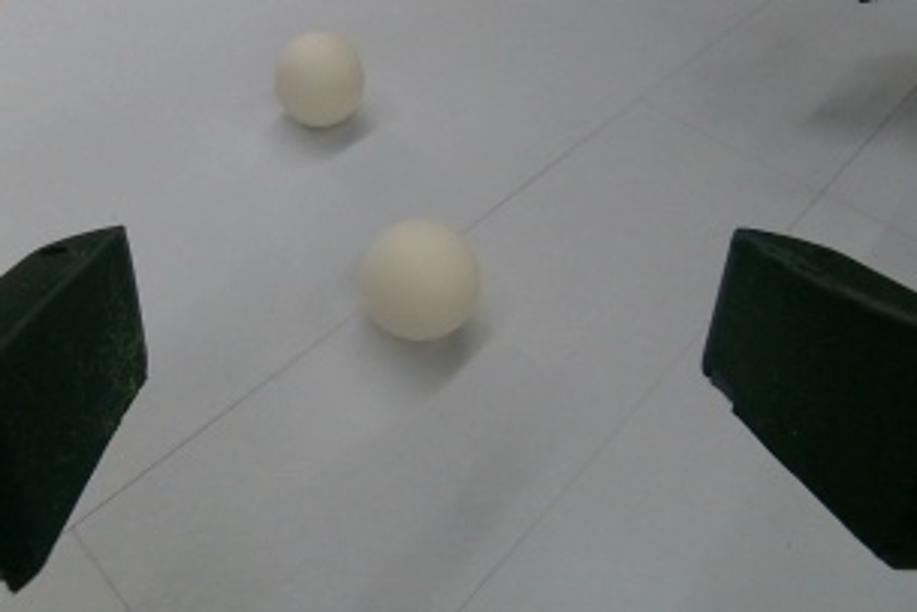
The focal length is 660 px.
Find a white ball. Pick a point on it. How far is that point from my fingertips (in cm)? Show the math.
Where the fingertips would meet: pixel (411, 288), depth: about 10.8 cm
White ball: pixel (420, 272), depth: about 20.3 cm
Ahead = object depth - fingertip depth = 20.3 - 10.8 = 9.5 cm
Right of the fingertips: about 0.7 cm
Down from the fingertips: about -0.9 cm
Straight-line distance = sqrt(ahead^2 + right^2 + down^2) = sqrt(9.5^2 + 0.7^2 + (-0.9)^2) = 9.6 cm
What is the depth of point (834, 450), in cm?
7.5
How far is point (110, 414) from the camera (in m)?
0.088
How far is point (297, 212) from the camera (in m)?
0.266
